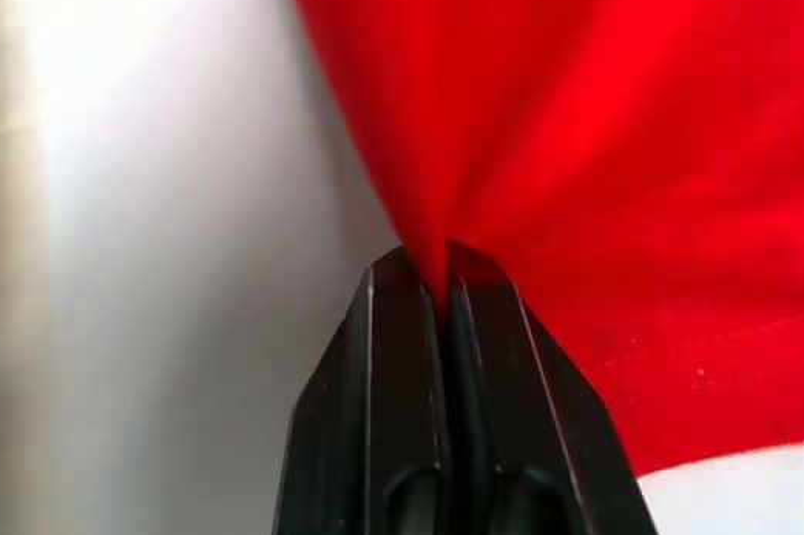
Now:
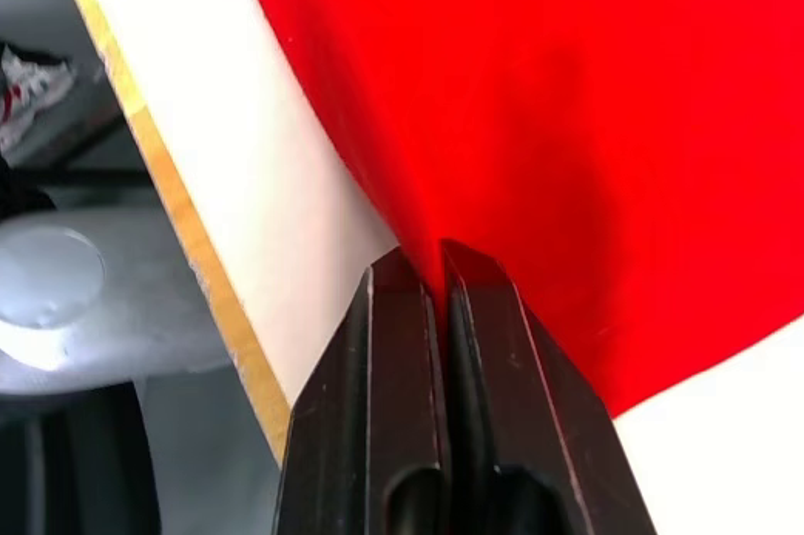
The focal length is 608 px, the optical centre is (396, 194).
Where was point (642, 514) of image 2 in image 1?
on the gripper
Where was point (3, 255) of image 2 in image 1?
out of view
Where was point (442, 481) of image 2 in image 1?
on the gripper
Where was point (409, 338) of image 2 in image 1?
on the gripper
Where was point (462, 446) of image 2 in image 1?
on the gripper
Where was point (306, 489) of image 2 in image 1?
on the gripper
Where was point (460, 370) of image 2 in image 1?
on the gripper
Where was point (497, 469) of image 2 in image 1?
on the gripper
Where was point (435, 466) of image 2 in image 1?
on the gripper
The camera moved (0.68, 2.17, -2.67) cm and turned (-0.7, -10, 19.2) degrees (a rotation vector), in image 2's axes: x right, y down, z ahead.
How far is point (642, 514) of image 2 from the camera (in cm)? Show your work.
In image 1: it moves with the camera, so can't triangulate
Estimated depth: about 5.5 cm
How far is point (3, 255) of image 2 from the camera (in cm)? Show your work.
In image 1: out of view, so can't triangulate
Estimated depth: about 27.7 cm
